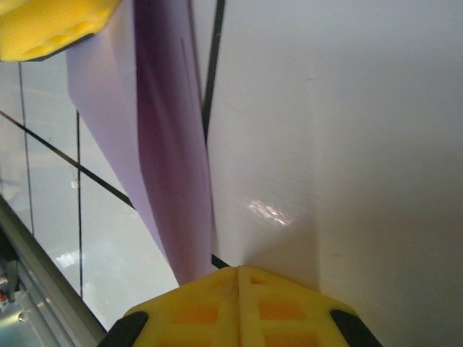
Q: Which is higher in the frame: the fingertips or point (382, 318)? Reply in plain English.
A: In the frame, the fingertips appear higher than point (382, 318).
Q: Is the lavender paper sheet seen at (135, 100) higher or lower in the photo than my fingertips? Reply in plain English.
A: In the photo, the lavender paper sheet seen at (135, 100) appears higher than the fingertips.
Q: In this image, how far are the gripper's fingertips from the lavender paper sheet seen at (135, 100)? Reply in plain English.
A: Distance is 80 millimeters.
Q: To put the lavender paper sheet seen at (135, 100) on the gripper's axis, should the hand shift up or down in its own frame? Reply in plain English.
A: Shift up.
